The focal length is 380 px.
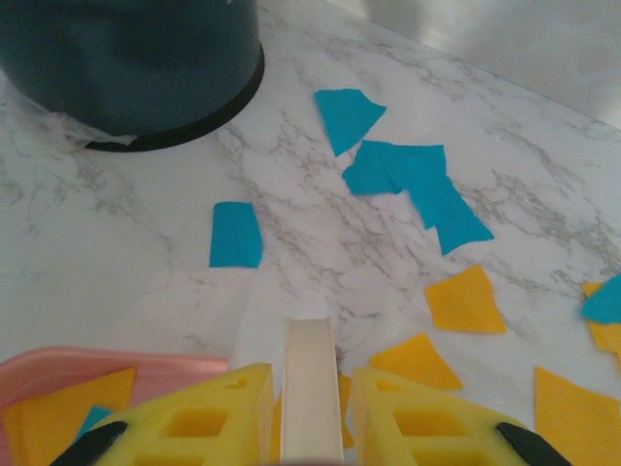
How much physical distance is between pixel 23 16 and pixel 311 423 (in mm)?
283

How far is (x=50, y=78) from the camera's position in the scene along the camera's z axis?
0.876 feet

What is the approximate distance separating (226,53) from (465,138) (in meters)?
0.226

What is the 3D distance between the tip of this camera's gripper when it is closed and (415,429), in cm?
2.9

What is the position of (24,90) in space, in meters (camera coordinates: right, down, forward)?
(-0.221, -0.113, 0.294)

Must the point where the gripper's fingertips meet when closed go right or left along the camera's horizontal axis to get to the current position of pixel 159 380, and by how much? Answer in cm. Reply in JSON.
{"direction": "left", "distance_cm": 9.3}

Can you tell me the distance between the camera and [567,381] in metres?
0.251

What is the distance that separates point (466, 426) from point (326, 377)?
0.114 feet

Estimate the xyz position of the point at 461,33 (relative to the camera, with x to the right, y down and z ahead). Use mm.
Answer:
(158, -211, 395)

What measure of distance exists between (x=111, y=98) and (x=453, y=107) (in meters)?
0.306

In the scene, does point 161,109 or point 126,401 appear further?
point 161,109

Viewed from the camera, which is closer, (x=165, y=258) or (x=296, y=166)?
(x=165, y=258)

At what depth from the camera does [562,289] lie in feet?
0.933

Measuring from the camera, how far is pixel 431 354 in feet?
0.835

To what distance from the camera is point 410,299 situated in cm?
27.4

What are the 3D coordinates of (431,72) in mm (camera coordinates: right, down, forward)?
(128, -173, 402)

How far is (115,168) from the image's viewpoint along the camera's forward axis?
31.5 centimetres

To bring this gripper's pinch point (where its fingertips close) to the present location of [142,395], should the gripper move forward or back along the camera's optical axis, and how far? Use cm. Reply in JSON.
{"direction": "forward", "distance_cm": 13.4}

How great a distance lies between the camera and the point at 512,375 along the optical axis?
0.251 m

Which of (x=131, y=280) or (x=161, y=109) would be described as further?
(x=161, y=109)

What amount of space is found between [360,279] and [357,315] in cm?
2.7

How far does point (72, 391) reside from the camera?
22.0 cm

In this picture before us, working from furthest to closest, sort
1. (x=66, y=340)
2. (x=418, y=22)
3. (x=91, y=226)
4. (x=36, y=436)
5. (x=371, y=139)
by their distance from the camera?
(x=418, y=22) → (x=371, y=139) → (x=91, y=226) → (x=66, y=340) → (x=36, y=436)

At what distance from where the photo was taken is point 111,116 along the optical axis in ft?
0.961

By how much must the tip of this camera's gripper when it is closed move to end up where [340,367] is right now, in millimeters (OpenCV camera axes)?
(19, 49, 154)

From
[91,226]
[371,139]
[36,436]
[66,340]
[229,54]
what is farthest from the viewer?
[371,139]

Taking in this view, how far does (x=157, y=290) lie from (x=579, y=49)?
1.369 feet
